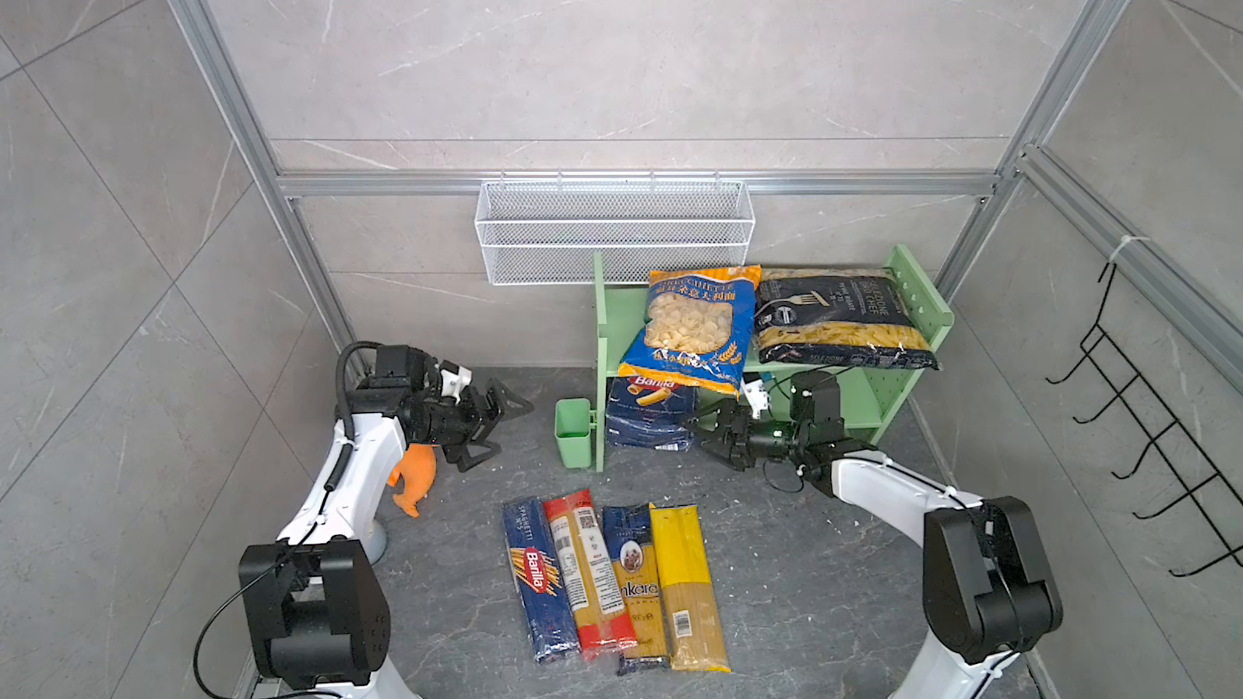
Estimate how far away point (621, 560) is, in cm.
91.9
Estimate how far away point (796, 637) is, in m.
0.874
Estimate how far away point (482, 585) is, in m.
0.923
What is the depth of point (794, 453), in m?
0.754
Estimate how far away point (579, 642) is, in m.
0.830
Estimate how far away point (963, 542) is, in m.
0.499
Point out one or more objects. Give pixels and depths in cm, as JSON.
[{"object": "red pasta packet", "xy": [601, 617], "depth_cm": 85.4}, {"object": "dark penne pasta bag", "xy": [807, 317], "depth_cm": 83.5}, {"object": "blue orecchiette pasta bag", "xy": [698, 324], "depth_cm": 82.3}, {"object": "blue Barilla spaghetti box", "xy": [536, 556], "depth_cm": 90.8}, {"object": "black wire hook rack", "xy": [1242, 542], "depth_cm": 59.8}, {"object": "green two-tier shelf", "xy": [608, 345], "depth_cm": 79.8}]
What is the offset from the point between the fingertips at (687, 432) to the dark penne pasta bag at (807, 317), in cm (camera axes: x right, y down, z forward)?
17.0, -17.0, -4.6
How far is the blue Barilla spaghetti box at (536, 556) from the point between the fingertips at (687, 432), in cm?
31.1
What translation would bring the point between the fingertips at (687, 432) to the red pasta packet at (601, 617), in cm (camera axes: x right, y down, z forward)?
-13.3, 27.8, -2.8
